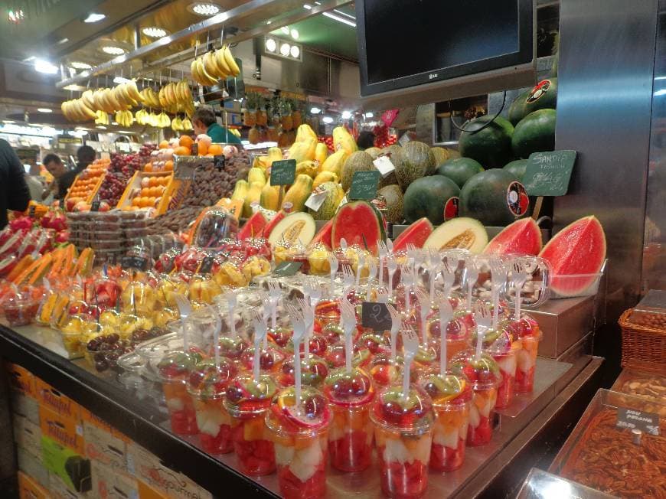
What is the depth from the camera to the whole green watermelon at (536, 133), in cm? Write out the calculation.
Edges: (555, 109), (515, 156)
Real size across the line of sight: about 29.3 cm
Size in the image = sqrt((555 - 515)^2 + (156 - 109)^2) = 62 px
Focal length: about 460 px
Depth = focal length * real size / size in the image = 460 * 29.3 / 62 = 217.4 cm
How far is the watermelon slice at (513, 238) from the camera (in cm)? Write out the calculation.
Edges: (485, 246), (542, 247)
Real size across the line of sight: about 22.1 cm
Size in the image = sqrt((542 - 485)^2 + (247 - 246)^2) = 57 px
Depth = focal length * real size / size in the image = 460 * 22.1 / 57 = 178.4 cm
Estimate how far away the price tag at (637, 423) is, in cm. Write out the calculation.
Edges: (616, 419), (659, 425)
Real size across the line of sight: about 11.4 cm
Size in the image = sqrt((659 - 616)^2 + (425 - 419)^2) = 43 px
Depth = focal length * real size / size in the image = 460 * 11.4 / 43 = 122.0 cm
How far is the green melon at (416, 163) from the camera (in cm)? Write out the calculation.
Edges: (395, 146), (408, 186)
Real size across the line of sight: about 22.6 cm
Size in the image = sqrt((408 - 395)^2 + (186 - 146)^2) = 42 px
Depth = focal length * real size / size in the image = 460 * 22.6 / 42 = 247.5 cm
